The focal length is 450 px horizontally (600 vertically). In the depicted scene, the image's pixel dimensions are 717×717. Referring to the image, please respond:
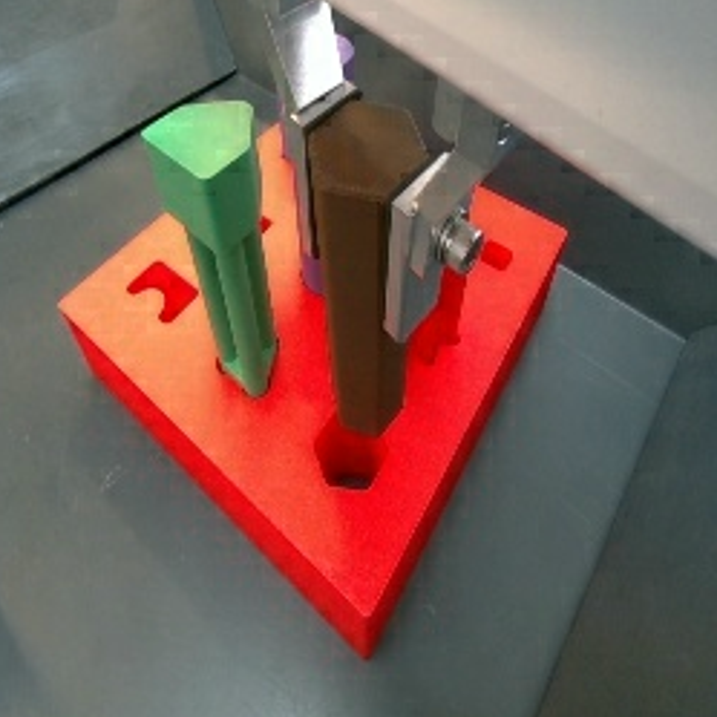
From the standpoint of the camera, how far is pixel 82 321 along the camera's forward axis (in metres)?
0.255

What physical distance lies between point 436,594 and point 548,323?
0.569 feet

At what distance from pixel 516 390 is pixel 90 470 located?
26.9 centimetres

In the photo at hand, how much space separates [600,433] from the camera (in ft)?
0.917

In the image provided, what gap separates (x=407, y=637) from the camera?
0.221 m

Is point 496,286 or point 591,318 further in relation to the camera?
point 591,318

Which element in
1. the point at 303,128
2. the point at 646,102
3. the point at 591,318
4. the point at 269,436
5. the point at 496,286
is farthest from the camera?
the point at 591,318

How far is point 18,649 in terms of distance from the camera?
8.50 inches

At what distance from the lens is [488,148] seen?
0.100 metres

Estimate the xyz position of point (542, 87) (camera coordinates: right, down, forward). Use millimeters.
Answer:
(28, -31, 69)

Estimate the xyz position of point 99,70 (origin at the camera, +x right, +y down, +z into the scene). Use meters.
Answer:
(-0.261, -0.218, 0.441)

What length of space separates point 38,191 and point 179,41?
0.194 meters

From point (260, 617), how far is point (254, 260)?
0.439 feet

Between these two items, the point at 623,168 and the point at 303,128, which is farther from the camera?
the point at 303,128

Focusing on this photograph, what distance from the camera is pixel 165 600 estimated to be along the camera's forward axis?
228 mm

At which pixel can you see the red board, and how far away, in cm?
[277,488], 20.5 cm

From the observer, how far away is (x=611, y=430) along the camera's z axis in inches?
11.03

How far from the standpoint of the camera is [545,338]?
31.8 cm
